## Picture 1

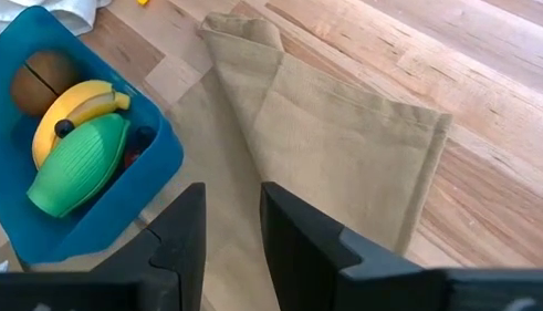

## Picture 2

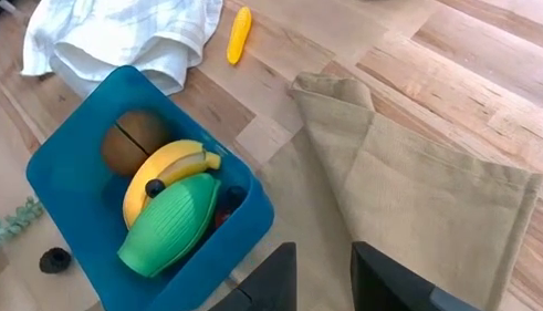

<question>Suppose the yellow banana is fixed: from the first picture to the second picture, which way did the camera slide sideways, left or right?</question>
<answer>left</answer>
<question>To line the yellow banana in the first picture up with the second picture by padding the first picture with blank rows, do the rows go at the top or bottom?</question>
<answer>top</answer>
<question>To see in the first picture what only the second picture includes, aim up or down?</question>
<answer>up</answer>
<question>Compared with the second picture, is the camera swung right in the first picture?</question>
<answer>yes</answer>
